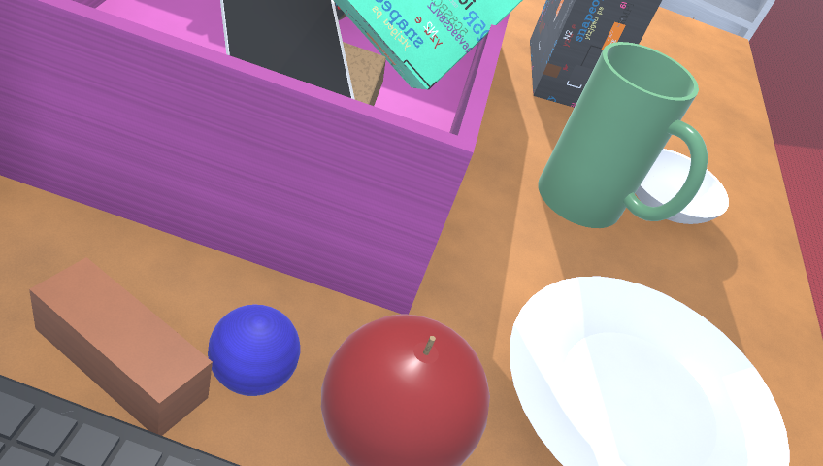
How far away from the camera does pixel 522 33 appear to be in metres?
0.706

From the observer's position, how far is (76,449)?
292 millimetres

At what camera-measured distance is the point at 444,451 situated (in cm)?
29.7

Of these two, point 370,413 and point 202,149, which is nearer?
point 370,413

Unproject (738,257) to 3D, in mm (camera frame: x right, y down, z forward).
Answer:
(241, 18, 533)

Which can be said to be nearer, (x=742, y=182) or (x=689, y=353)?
(x=689, y=353)

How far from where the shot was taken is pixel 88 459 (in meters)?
0.290

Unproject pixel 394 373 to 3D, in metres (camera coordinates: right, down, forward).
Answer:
(-0.007, 0.058, 0.296)

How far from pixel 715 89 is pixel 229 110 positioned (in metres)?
0.557

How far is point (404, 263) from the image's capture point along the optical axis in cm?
38.4

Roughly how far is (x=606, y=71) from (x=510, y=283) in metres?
0.146

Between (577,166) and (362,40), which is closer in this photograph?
(577,166)

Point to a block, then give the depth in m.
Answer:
[121,346], 0.316 m

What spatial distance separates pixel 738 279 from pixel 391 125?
1.034 ft

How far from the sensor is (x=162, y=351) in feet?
1.048

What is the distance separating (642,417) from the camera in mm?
396

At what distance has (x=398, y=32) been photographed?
421mm

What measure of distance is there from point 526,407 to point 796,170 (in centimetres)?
200.4

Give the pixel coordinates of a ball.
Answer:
(253,349)
